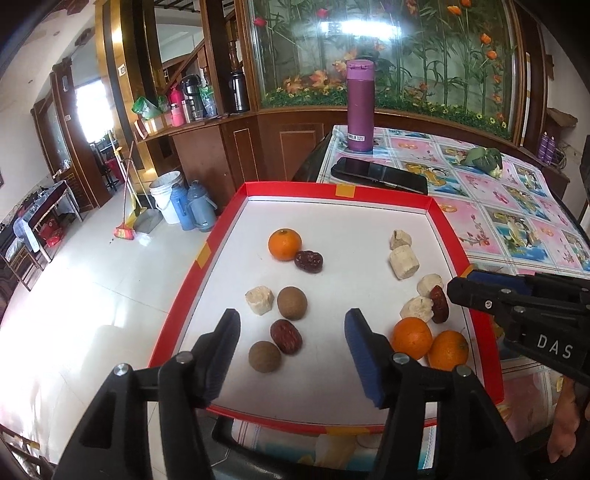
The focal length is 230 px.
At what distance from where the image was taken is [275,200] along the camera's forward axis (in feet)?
0.968

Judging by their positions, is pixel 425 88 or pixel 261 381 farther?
pixel 425 88

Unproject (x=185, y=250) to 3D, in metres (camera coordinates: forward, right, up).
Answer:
(1.453, -0.735, 0.031)

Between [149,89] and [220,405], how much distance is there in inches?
84.61

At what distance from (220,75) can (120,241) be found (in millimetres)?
1625

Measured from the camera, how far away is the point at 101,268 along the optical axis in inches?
56.05

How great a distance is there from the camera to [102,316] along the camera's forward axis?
1.086 metres

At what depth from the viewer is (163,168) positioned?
164.4cm

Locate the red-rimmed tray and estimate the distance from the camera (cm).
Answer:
(236, 201), 26.8 cm

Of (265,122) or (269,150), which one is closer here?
(265,122)

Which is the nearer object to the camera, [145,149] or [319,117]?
[319,117]

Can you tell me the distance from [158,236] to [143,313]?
74.4 cm

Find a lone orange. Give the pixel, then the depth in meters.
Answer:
[285,244], 0.203 meters

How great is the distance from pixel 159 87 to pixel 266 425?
2.228 metres

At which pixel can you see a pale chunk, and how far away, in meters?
(259, 300), 0.171 meters

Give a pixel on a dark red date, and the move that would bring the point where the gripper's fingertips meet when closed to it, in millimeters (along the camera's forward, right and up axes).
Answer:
[286,336], offset (19, -3, -22)

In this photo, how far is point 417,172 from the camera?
0.377 m

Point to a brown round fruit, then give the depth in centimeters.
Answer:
[264,356], 13.8 centimeters

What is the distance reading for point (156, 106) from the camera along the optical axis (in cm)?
129.5

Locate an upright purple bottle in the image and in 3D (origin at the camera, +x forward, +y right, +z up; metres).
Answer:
(360, 107), at (0.395, 0.146, 0.314)

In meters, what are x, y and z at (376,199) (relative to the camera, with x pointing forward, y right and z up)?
(0.272, 0.109, 0.071)

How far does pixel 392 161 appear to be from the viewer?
416 millimetres

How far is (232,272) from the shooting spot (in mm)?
213
